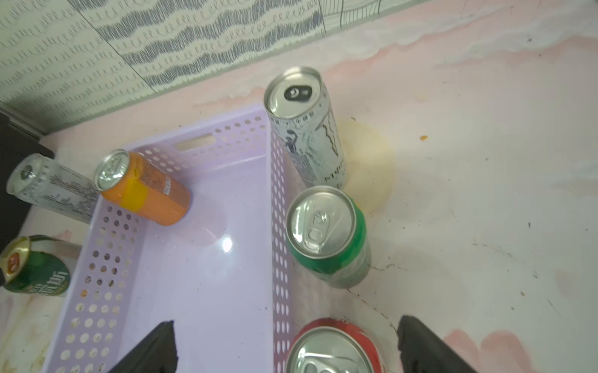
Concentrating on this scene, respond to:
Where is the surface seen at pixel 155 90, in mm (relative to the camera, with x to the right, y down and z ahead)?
(-344, -214, 589)

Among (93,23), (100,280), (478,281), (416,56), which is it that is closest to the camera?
(478,281)

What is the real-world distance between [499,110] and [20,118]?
39.89 inches

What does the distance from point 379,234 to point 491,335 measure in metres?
0.12

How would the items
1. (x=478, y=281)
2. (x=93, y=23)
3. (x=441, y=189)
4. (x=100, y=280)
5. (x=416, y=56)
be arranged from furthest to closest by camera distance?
1. (x=93, y=23)
2. (x=416, y=56)
3. (x=100, y=280)
4. (x=441, y=189)
5. (x=478, y=281)

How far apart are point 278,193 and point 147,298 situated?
9.17 inches

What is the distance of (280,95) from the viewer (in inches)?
8.82

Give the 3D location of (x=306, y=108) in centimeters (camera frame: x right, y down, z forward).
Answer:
(0.6, -6.0, 21.0)

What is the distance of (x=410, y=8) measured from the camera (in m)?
0.43

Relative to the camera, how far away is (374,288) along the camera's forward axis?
269 millimetres

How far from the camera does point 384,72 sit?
0.39 m

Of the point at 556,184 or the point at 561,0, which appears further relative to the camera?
the point at 561,0

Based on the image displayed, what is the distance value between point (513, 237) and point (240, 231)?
299 mm

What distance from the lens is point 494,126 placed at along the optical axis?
1.010ft

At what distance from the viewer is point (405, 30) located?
415 millimetres

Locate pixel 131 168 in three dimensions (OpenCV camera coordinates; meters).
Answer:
(-0.202, -0.020, 0.294)

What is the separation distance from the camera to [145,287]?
0.35 m

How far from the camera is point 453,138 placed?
31.6 centimetres

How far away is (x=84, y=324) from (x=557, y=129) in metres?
0.57

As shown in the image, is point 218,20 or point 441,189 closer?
point 441,189

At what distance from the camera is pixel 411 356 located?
0.09 meters

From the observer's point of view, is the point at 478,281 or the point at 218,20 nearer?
the point at 478,281

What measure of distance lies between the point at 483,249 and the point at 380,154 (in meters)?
0.14
